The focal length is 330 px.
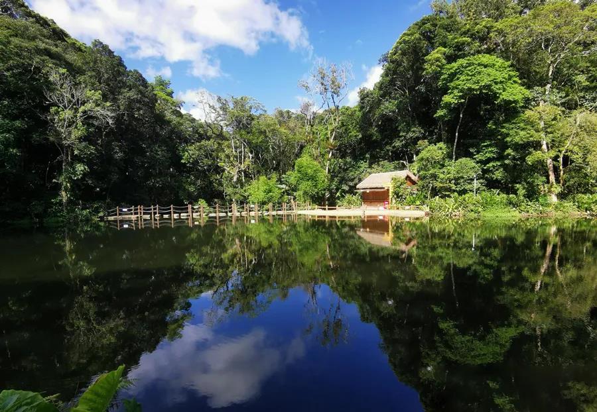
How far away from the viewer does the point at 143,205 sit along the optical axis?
96.6 feet

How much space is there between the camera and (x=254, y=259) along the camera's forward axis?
33.2ft

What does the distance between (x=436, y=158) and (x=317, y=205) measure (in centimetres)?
1163

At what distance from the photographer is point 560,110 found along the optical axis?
73.4 feet

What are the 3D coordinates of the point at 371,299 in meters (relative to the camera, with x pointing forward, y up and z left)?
(6.34, -1.80, -1.41)

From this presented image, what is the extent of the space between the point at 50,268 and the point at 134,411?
9753 mm

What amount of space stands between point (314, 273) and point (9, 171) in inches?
850

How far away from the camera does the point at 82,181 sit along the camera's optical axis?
2469 centimetres

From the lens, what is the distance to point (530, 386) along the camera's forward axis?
3568mm

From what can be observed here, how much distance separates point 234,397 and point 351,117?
3523 centimetres

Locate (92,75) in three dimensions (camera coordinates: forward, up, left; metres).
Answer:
(24.50, 9.76, 15.35)

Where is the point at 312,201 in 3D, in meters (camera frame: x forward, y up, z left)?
(31.56, 0.41, -1.31)

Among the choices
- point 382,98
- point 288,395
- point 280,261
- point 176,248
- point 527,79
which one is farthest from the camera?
point 382,98

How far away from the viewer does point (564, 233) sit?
44.4 ft

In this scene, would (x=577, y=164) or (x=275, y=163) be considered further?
(x=275, y=163)

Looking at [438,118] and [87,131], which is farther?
[438,118]

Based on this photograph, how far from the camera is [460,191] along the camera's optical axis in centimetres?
2477

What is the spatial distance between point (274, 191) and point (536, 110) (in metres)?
20.1

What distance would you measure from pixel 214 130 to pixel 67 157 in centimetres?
1434

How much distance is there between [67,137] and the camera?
2161 cm

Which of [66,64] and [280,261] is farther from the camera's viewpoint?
[66,64]

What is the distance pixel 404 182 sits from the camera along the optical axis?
2675 cm

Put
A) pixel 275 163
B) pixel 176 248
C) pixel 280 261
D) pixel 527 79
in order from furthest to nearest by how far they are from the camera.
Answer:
1. pixel 275 163
2. pixel 527 79
3. pixel 176 248
4. pixel 280 261
